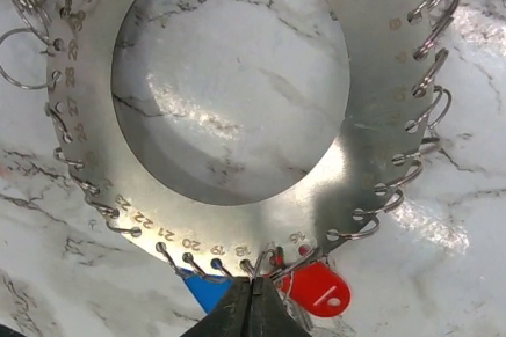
Q: A box must be placed so both the red key located at column 315, row 291 and the blue key located at column 204, row 290 are to its right in the image. Which one should it sit just beside, the red key located at column 315, row 291 or the blue key located at column 204, row 290?
A: the blue key
Q: If the blue key located at column 204, row 290 and the red key located at column 315, row 291 got mixed up and traded places, where would the blue key located at column 204, row 290 sit relative to the red key located at column 315, row 291 afterward, left or right?
A: right
